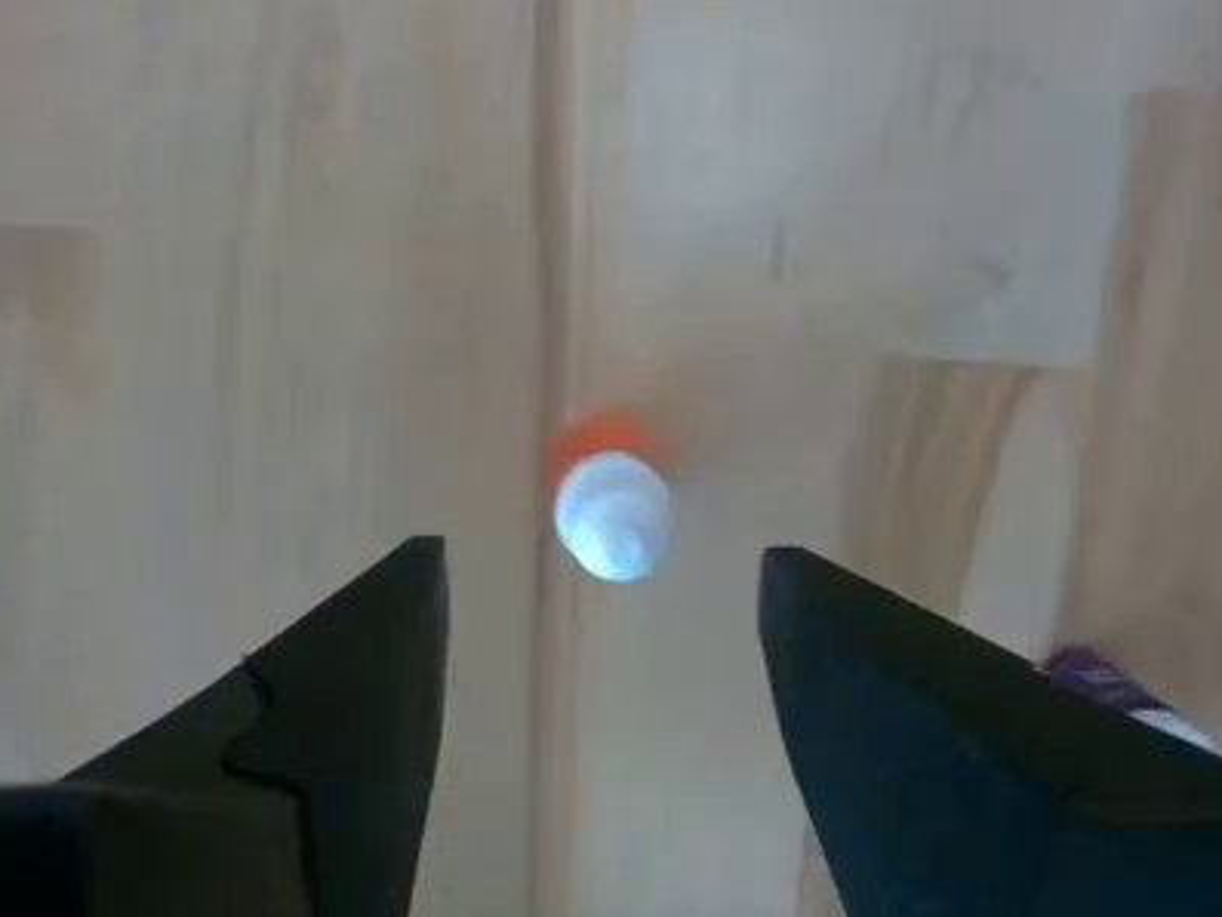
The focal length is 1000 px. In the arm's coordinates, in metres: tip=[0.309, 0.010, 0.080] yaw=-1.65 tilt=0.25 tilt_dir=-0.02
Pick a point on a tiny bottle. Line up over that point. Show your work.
Tiny bottle: pixel (614, 493)
Where the gripper would land: (589, 512)
Offset right in the picture: about 0.004 m
Offset up in the picture: about 0.002 m
Picture right, in the arm's axes = (cos(yaw), sin(yaw)) = (cos(-1.65), sin(-1.65)) = (-0.079, -0.997)
Picture up, in the arm's axes = (-sin(yaw), cos(yaw)) = (0.997, -0.079)
Move = offset right * picture right + offset up * picture up = 0.004 * (-0.079, -0.997) + 0.002 * (0.997, -0.079) = (0.002, -0.004) m
New position = tip + move = (0.309, 0.010) + (0.002, -0.004) = (0.311, 0.006) m
Length of the move = sqrt(0.002^2 + (-0.004)^2) = 0.004 m
Lined up already (within 0.02 m)? 0.004 < 0.02, so yes
